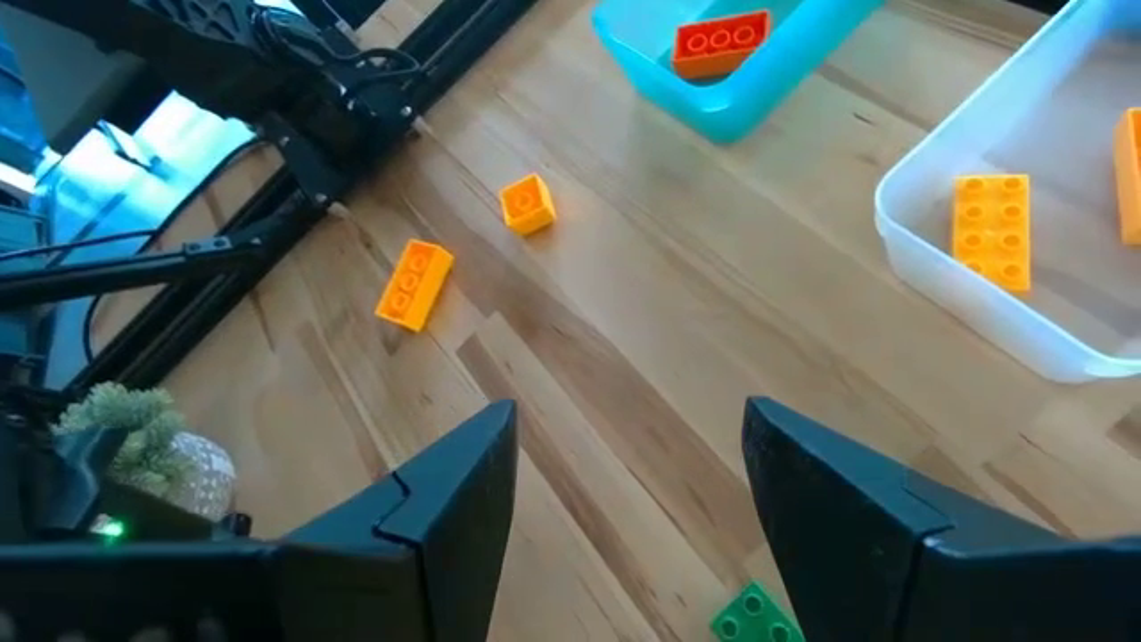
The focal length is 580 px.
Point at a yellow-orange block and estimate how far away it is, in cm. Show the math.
Location: (405, 304)
Edge pixels: (396, 323), (435, 245)
Apparent size = √((435 - 396)² + (323 - 245)²) = 87 px
Real size ≈ 6.6 cm
Distance = focal length · real size / apparent size = 580 · 6.6 / 87 = 44.0 cm
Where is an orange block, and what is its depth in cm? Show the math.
Location: (525, 197)
Edge pixels: (505, 216), (550, 194)
Apparent size = √((550 - 505)² + (216 - 194)²) = 50 px
Real size ≈ 3.7 cm
Distance = focal length · real size / apparent size = 580 · 3.7 / 50 = 42.9 cm
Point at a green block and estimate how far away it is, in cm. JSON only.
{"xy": [746, 617], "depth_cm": 27.2}
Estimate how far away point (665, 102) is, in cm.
40.0
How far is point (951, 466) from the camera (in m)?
0.28
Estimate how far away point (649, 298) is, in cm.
37.4
